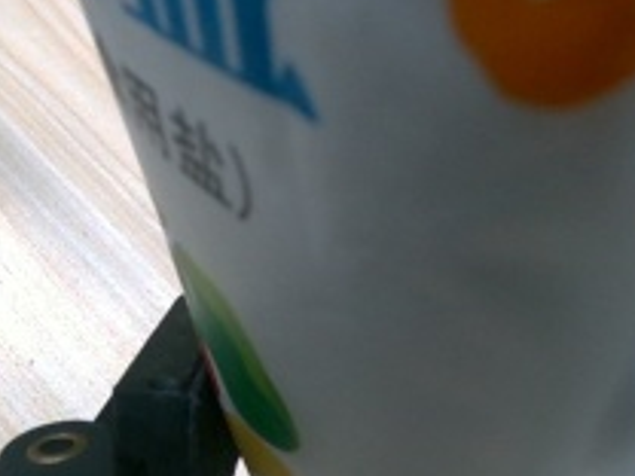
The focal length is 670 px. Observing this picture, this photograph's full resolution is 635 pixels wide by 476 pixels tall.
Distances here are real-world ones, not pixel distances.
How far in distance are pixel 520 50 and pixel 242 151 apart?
0.064 feet

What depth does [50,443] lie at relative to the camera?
69mm

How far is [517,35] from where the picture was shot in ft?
0.114

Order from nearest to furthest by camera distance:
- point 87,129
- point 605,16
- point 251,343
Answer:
point 605,16, point 251,343, point 87,129

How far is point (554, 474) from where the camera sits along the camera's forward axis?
0.055 m

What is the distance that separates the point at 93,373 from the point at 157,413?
0.116 m

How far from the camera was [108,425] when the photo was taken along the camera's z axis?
71 mm

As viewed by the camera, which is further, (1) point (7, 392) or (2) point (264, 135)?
(1) point (7, 392)

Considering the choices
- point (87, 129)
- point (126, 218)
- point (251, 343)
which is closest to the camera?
point (251, 343)

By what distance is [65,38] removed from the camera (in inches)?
10.43

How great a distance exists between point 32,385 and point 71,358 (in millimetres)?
12

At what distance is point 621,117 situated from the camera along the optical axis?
0.036 meters

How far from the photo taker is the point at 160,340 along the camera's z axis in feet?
0.269

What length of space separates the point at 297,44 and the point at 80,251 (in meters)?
0.176

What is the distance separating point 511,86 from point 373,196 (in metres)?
0.011

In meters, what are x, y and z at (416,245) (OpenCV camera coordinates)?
(0.007, 0.001, 0.045)

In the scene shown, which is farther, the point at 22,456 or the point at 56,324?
the point at 56,324

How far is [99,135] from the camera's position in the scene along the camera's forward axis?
0.772 feet

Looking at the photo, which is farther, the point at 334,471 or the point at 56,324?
the point at 56,324

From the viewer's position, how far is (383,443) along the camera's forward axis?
0.059 m

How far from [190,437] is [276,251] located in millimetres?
31

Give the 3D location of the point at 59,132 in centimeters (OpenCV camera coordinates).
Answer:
(-8.6, -3.5, 23.0)

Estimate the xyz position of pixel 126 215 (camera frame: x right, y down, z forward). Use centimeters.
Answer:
(-6.1, -0.7, 21.6)
